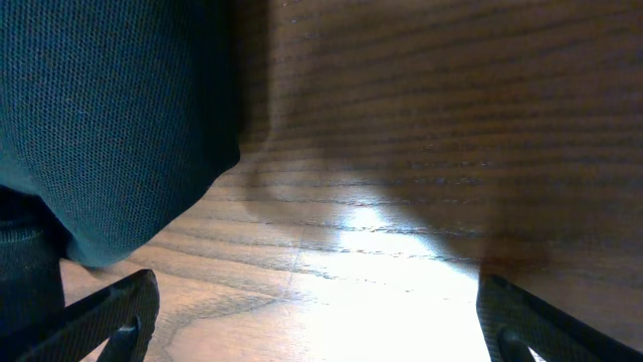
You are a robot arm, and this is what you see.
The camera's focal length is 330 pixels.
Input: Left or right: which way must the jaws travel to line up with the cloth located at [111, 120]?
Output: Left
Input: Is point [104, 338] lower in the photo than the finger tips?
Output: Yes
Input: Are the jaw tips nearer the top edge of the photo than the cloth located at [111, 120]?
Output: No
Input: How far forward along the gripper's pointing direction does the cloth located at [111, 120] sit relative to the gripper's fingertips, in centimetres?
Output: 0.7 centimetres
